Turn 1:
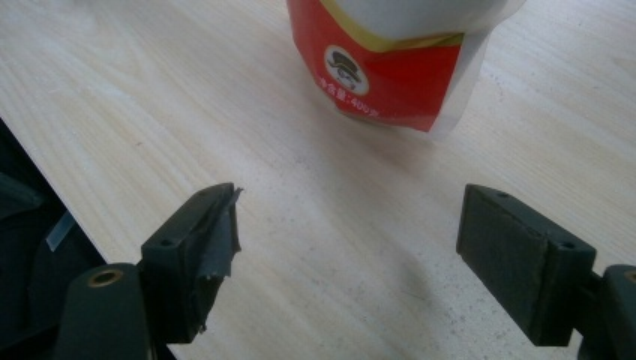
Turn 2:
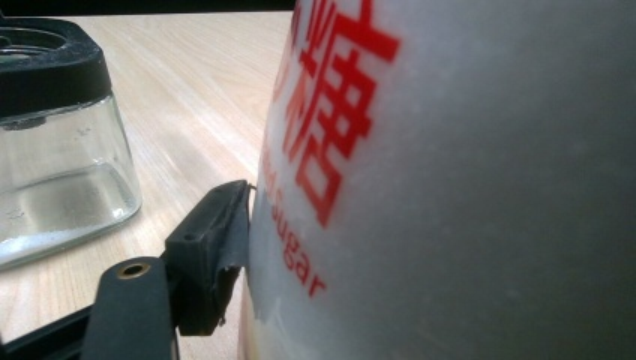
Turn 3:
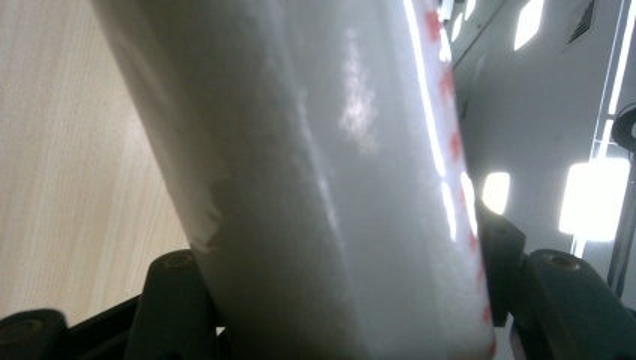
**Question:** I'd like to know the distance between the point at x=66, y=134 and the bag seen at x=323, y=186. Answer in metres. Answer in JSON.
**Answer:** {"answer_m": 0.177}

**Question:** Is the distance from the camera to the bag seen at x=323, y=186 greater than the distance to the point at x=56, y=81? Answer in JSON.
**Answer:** {"answer": false}

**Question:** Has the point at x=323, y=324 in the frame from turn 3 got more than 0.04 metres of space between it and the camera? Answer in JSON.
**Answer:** {"answer": true}

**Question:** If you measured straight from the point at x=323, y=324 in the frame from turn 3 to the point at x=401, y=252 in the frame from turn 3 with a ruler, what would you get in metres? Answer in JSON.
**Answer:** {"answer_m": 0.020}

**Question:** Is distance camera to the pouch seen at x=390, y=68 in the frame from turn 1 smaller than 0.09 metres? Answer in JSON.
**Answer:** {"answer": false}

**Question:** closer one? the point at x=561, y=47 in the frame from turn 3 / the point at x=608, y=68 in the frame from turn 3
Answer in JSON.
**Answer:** {"answer": "point at x=608, y=68 in the frame from turn 3"}

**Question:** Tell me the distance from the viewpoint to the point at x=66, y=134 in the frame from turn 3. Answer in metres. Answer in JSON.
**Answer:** {"answer_m": 0.170}

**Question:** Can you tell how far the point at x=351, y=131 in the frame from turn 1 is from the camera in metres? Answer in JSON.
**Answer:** {"answer_m": 0.157}

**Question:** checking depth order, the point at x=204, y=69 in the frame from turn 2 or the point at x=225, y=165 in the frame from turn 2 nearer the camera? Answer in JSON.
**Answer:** {"answer": "point at x=225, y=165 in the frame from turn 2"}

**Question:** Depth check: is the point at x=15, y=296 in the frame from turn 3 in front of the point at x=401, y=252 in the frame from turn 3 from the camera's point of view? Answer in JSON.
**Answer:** {"answer": false}

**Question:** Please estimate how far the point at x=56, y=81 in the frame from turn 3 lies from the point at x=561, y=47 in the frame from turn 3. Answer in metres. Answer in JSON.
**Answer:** {"answer_m": 2.446}

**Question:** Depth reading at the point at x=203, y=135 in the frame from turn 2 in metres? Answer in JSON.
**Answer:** {"answer_m": 0.240}

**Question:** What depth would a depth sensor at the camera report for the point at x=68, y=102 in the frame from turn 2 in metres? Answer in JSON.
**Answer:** {"answer_m": 0.116}

